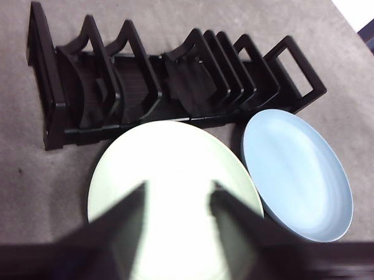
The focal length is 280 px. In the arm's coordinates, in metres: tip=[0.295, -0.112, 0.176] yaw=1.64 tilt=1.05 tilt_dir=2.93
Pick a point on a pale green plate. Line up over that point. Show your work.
Pale green plate: pixel (168, 188)
Spot straight below the gripper: (101, 262)
Error right in the image ≈ 0.063 m
Error up in the image ≈ 0.083 m
Image right, in the arm's axes = (cos(yaw), sin(yaw)) = (cos(1.64), sin(1.64)) = (-0.069, 0.998)
Image up, in the arm's axes = (-sin(yaw), cos(yaw)) = (-0.998, -0.069)
Move = error right · image right + error up · image up = 0.063 · (-0.069, 0.998) + 0.083 · (-0.998, -0.069) = (-0.087, 0.057) m
New position = tip + move = (0.295, -0.112) + (-0.087, 0.057) = (0.208, -0.055) m
Distance to move = √((-0.087)² + 0.057²) = 0.104 m
Lined up to begin with (within 0.02 m)? 0.104 ≥ 0.02, so no
